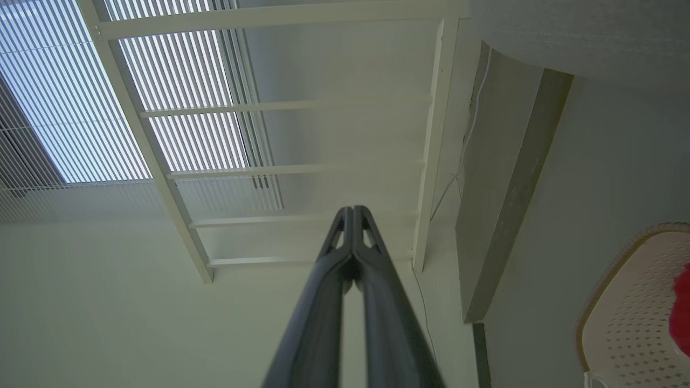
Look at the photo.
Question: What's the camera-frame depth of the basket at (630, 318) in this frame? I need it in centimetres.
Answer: 36

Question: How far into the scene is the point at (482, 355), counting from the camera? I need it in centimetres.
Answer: 97

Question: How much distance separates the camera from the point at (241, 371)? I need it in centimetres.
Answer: 96

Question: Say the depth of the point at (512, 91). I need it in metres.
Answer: 0.64

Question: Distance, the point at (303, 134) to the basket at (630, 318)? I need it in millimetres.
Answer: 939

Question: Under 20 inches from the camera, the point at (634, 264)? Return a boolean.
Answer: true

